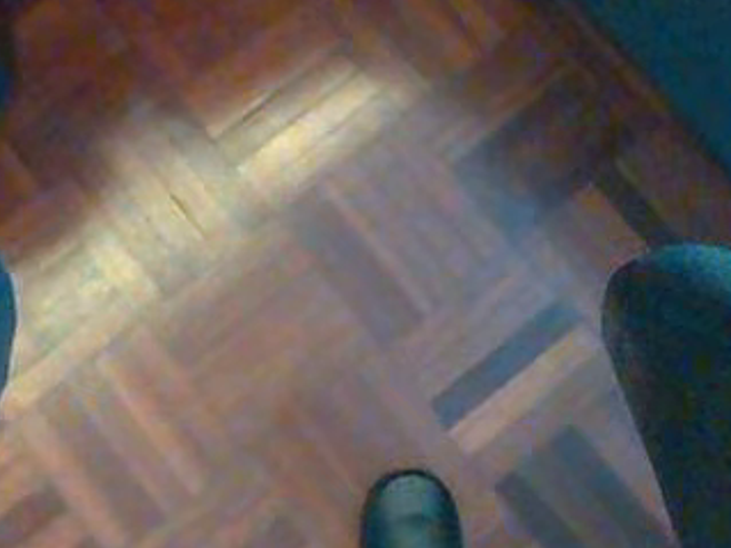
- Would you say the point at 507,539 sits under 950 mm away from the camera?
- Yes
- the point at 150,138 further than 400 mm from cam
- Yes
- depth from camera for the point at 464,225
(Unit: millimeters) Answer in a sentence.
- The z-distance from the camera to the point at 464,225 is 709 mm.
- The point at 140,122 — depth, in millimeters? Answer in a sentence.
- From where the picture was taken, the point at 140,122 is about 696 mm away.
